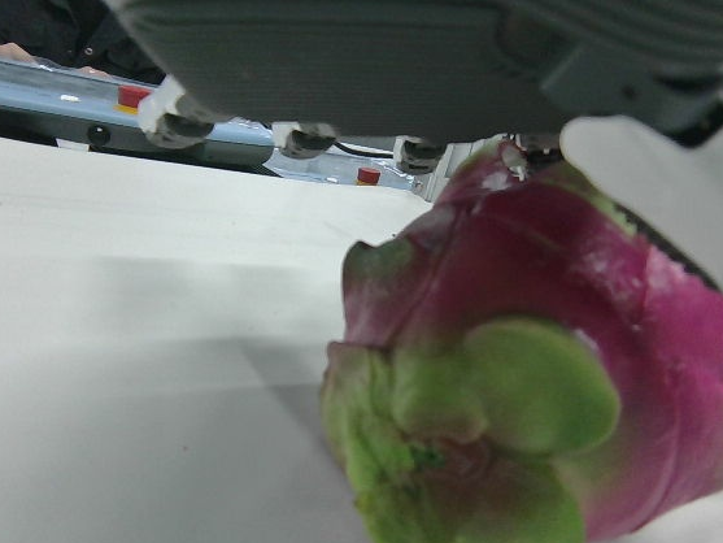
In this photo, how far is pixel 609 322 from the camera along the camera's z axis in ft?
0.400

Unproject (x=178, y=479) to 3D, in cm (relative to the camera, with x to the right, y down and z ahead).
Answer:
(-5.0, 5.7, 16.3)

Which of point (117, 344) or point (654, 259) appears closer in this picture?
point (654, 259)

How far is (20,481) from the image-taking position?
149 mm

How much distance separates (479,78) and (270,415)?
0.478 ft

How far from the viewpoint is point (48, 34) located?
42.62 inches

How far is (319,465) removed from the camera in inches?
7.18

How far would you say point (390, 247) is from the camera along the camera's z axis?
150 mm

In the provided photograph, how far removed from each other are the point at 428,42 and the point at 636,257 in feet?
0.252

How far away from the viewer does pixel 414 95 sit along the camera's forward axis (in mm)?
88

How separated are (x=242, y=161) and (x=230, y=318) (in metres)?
0.323

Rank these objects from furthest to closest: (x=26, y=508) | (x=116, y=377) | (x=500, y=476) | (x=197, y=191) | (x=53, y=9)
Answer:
1. (x=53, y=9)
2. (x=197, y=191)
3. (x=116, y=377)
4. (x=26, y=508)
5. (x=500, y=476)

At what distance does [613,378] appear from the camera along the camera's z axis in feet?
0.391

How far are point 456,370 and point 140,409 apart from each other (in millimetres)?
110

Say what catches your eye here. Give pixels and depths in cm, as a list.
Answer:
- fruit (531, 373): 11.8 cm
- palm (401, 35): 7.7 cm

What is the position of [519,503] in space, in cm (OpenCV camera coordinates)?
(3.1, 4.6, 11.7)

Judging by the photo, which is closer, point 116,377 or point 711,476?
point 711,476

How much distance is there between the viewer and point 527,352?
11.8 centimetres
